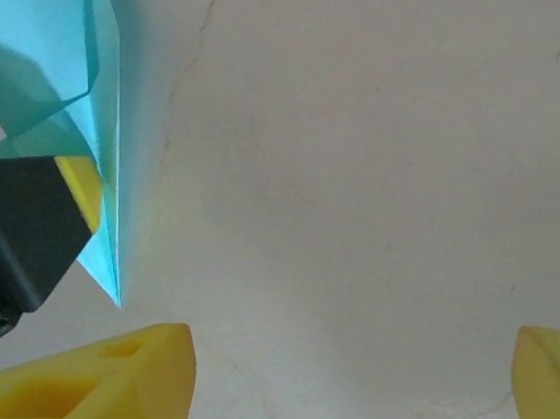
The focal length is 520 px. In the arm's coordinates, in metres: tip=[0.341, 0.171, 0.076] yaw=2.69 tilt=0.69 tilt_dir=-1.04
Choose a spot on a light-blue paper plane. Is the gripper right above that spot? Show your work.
Light-blue paper plane: at (21, 8)
Where the gripper would land: (481, 265)
Offset right in the picture ≈ -0.224 m
Offset up in the picture ≈ 0.093 m
Picture right, in the arm's axes = (cos(yaw), sin(yaw)) = (cos(2.69), sin(2.69)) = (-0.900, 0.436)
Picture up, in the arm's axes = (-sin(yaw), cos(yaw)) = (-0.436, -0.900)
Move = offset right × picture right + offset up × picture up = -0.224 × (-0.900, 0.436) + 0.093 × (-0.436, -0.900) = (0.161, -0.181) m
New position = tip + move = (0.341, 0.171) + (0.161, -0.181) = (0.502, -0.010) m
Distance to move = √(0.161² + (-0.181)²) = 0.242 m
Lined up (within 0.02 m)? 0.242 ≥ 0.02, so no
